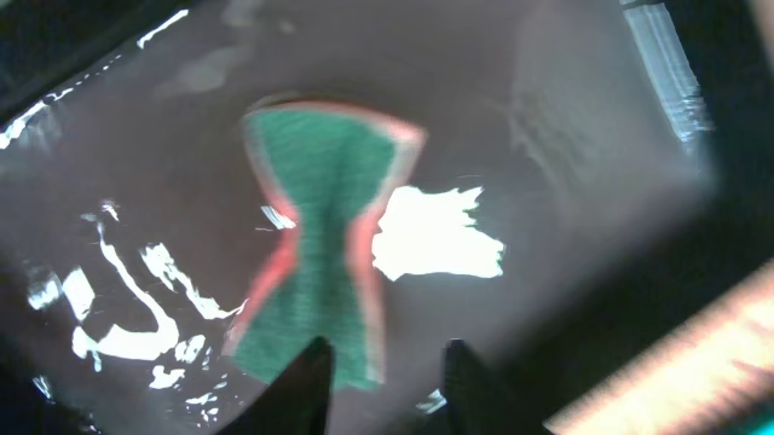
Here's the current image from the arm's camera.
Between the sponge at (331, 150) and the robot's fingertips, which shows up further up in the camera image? The sponge at (331, 150).
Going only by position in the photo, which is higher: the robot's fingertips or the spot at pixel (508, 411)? The robot's fingertips.
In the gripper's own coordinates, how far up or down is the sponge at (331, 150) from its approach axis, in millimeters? Up by 37 millimeters.
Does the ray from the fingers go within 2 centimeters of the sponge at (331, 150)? No
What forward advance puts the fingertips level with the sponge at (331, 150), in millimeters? Approximately 49 millimeters.
